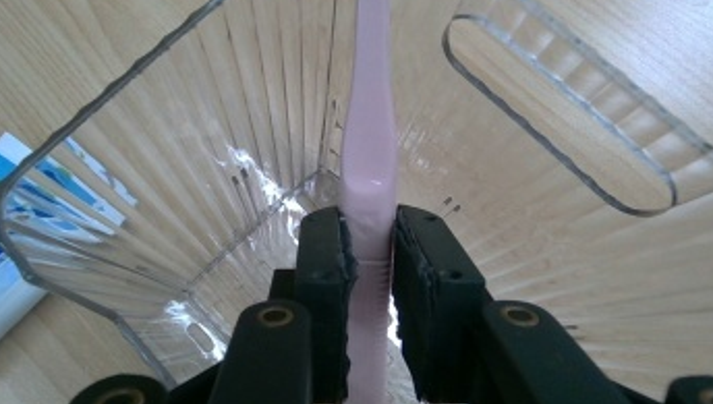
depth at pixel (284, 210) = 7in
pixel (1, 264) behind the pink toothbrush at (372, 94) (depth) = 2in
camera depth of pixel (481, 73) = 8in
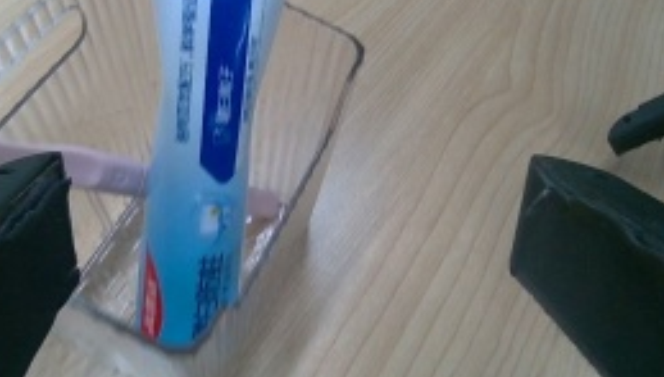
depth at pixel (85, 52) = 7in
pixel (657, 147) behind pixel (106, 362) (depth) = 4in
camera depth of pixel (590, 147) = 12in
